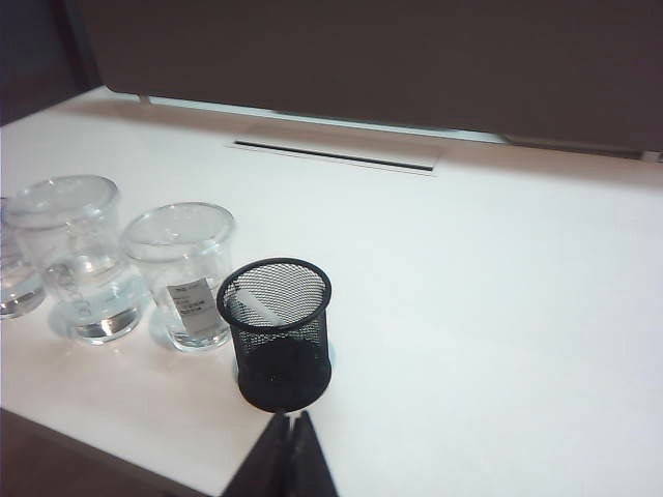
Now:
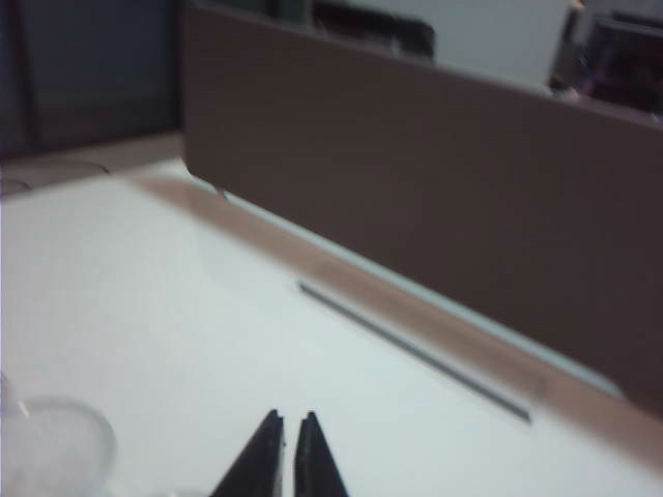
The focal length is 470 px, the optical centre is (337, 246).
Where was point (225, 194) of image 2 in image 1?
[149, 98]
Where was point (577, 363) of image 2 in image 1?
[468, 132]
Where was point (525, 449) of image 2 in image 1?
[432, 187]
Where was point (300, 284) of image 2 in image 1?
[236, 141]
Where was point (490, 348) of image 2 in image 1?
[400, 141]
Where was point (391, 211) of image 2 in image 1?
[291, 56]
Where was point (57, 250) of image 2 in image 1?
[17, 168]
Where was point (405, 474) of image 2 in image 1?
[346, 219]
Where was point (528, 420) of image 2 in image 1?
[433, 172]
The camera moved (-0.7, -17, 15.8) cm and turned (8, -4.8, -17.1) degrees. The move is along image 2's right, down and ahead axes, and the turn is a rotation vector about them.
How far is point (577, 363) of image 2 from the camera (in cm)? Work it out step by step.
Match in image 1: (468, 132)
Lens distortion: small
With the camera's turn undone = (468, 132) rotated by (-8, 4.8, 17.1) degrees = (527, 246)
Disparity in y = 246 - 363 = -117 px
Pixels from centre = 246 - 246 = 0 px
Depth = (focal length * move down - pixels from centre * move ahead) / disparity = (470 * (-17) - 0 * 15.8) / (-117) = (-7990 - 0) / (-117) = -7990 / (-117) = 68.3 cm
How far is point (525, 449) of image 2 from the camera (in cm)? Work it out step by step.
Match in image 1: (432, 187)
Lens distortion: small
With the camera's turn undone = (432, 187) rotated by (-8, 4.8, 17.1) degrees = (477, 288)
Disparity in y = 288 - 449 = -161 px
Pixels from centre = 288 - 246 = 42 px
Depth = (focal length * move down - pixels from centre * move ahead) / disparity = (470 * (-17) - 42 * 15.8) / (-161) = (-7990 - 663.6) / (-161) = -8653.6 / (-161) = 53.7 cm
